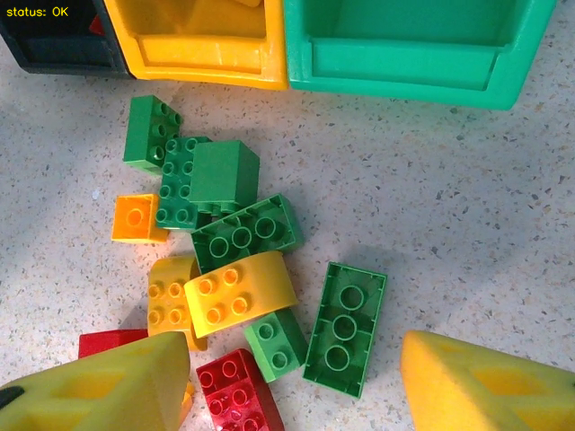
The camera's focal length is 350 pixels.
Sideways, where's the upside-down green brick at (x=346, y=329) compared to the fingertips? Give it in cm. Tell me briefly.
It comes to 2.9 centimeters to the right.
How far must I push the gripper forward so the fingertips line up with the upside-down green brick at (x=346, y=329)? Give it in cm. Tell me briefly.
7.5 centimeters or so.
